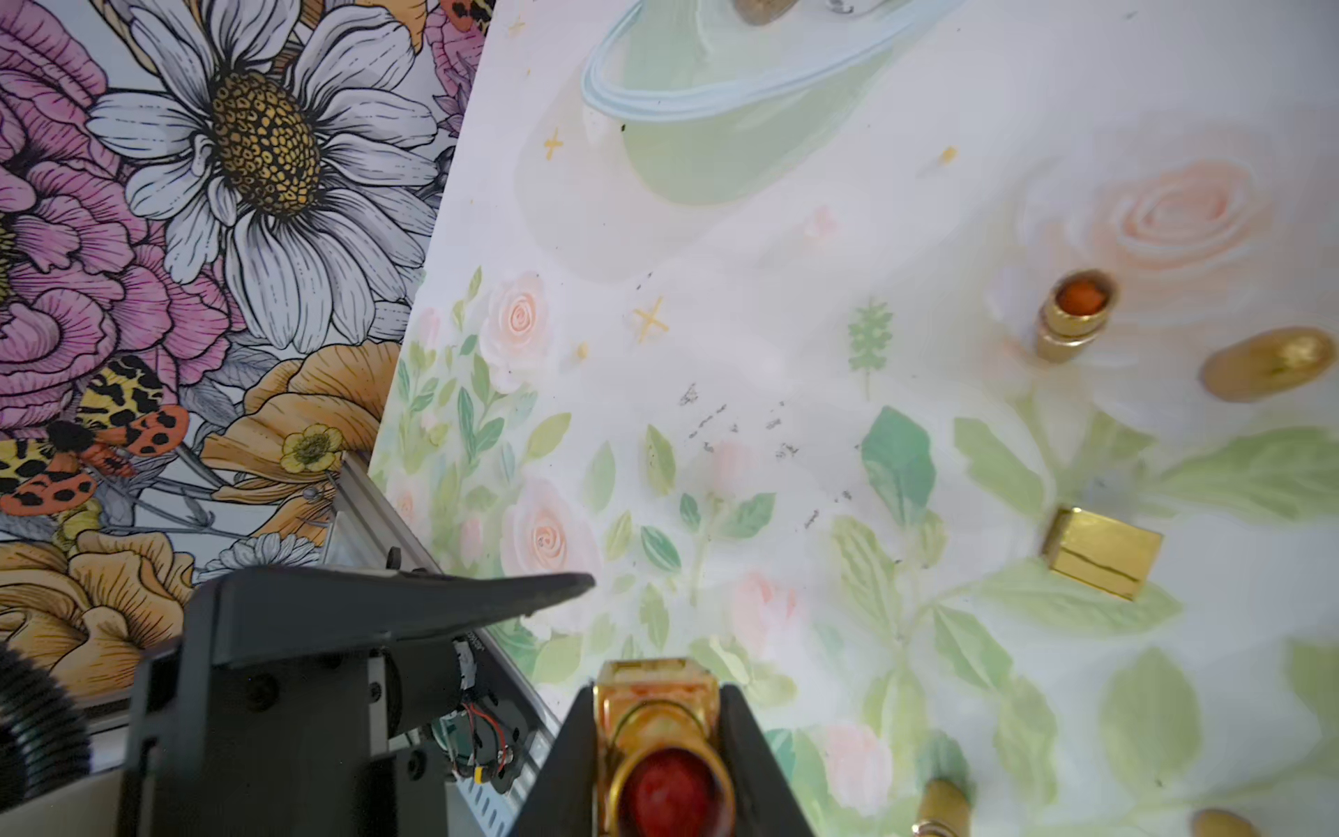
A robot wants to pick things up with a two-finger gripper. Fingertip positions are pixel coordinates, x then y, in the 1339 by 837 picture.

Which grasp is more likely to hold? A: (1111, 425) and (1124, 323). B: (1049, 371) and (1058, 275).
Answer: B

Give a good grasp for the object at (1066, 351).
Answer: [[1008, 310], [1137, 341]]

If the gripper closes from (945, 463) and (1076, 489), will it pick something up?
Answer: No

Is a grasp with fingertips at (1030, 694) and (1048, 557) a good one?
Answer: No

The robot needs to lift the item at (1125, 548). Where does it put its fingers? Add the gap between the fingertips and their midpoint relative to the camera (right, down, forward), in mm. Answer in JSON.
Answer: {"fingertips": [[1019, 527], [1174, 567]], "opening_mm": 44, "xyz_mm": [166, 38, 178]}

